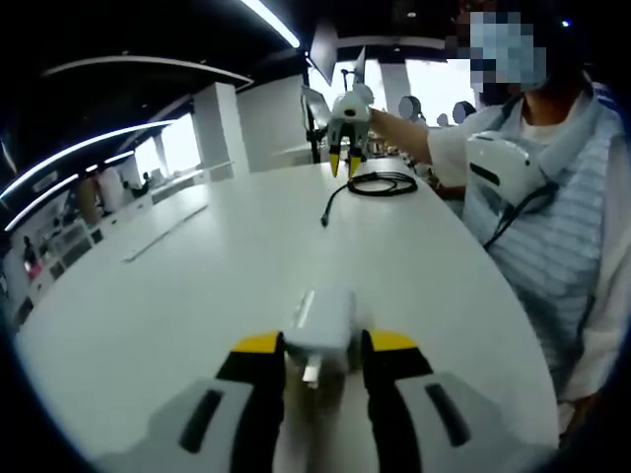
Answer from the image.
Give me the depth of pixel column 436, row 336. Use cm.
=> Roughly 11.5 centimeters.
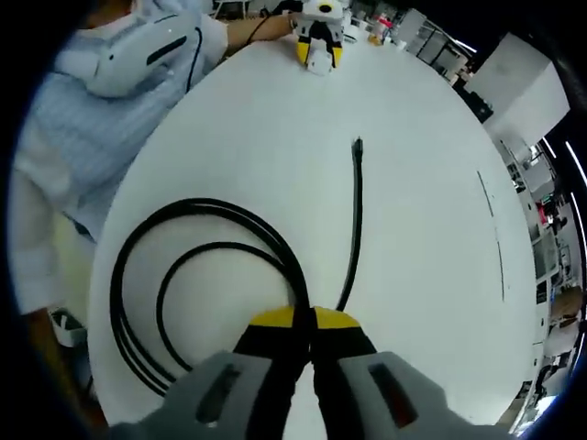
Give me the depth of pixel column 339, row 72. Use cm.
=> Roughly 28.9 centimeters.
